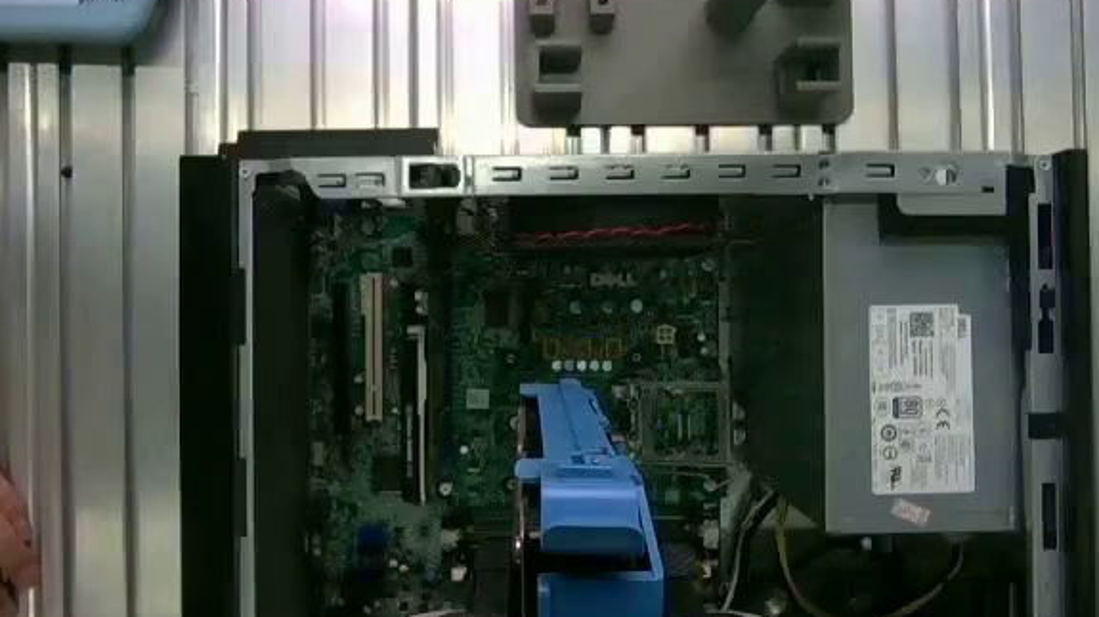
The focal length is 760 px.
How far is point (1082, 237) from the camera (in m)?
0.298
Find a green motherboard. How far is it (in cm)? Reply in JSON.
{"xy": [499, 337], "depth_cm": 45.2}
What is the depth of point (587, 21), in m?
0.465
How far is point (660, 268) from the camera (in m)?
0.452
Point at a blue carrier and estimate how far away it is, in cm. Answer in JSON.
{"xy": [583, 535], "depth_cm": 12.9}
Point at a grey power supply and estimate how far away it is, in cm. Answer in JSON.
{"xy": [918, 373], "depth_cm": 31.1}
